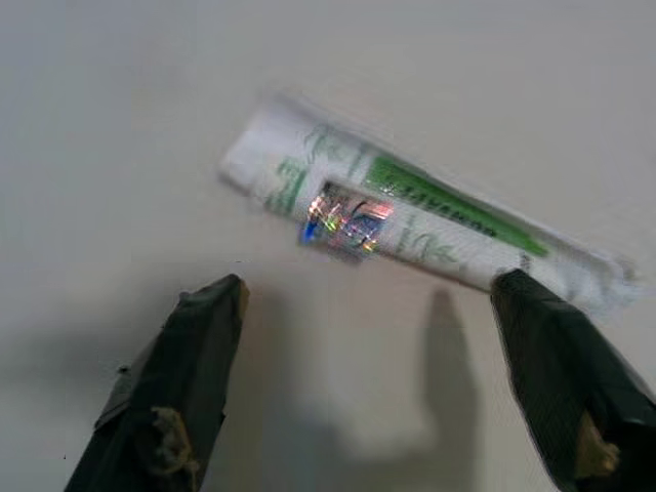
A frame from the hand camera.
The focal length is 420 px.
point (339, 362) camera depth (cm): 11.5
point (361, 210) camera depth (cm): 12.3
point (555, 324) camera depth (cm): 7.5
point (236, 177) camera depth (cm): 12.2
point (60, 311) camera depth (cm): 10.7
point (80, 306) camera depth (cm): 10.8
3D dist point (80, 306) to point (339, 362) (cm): 7.0
